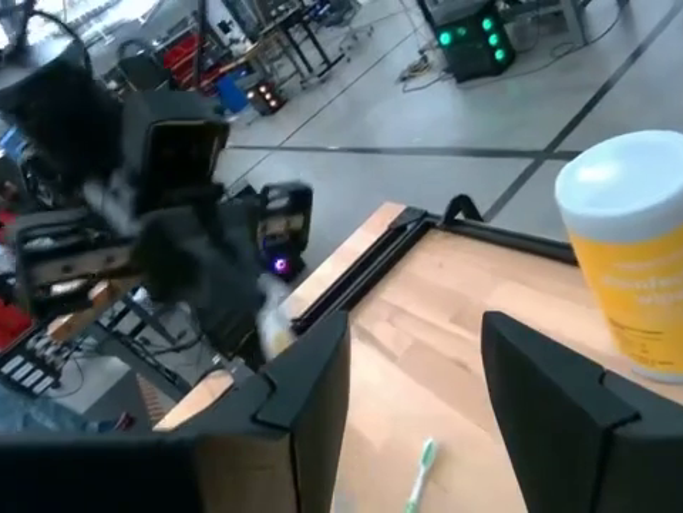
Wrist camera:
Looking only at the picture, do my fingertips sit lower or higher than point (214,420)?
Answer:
higher
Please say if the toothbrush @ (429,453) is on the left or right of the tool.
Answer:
right
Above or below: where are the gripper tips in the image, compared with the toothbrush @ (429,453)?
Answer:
above
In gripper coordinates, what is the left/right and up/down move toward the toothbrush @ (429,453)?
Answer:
right by 1.7 inches and down by 12.7 inches
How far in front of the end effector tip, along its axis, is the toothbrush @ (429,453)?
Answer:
~11.7 inches
